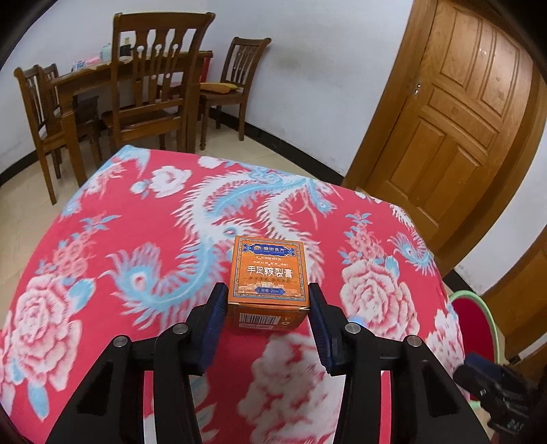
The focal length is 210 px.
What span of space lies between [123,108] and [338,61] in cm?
122.9

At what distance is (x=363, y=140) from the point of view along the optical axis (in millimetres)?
1107

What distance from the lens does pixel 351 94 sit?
101.7 cm

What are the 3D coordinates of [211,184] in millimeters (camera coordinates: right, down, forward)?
(-78, -67, 272)

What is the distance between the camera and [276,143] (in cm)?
158.9

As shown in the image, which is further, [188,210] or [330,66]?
[330,66]

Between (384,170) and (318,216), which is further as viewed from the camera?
(384,170)

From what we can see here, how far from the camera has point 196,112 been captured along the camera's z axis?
1.039 metres

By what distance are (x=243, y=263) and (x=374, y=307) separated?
0.528 feet

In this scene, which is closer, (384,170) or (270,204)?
(270,204)

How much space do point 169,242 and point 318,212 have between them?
0.192 metres

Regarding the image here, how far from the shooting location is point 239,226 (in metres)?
0.232

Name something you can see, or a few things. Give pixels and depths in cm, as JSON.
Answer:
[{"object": "orange carton", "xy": [269, 283], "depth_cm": 11.3}, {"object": "floral tablecloth", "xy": [103, 246], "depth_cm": 17.0}]

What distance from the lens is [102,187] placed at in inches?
8.77

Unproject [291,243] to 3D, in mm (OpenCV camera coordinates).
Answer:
(15, 6, 135)

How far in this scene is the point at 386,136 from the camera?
1145 millimetres

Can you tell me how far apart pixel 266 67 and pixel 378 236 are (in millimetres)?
1640

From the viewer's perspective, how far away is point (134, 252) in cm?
17.7
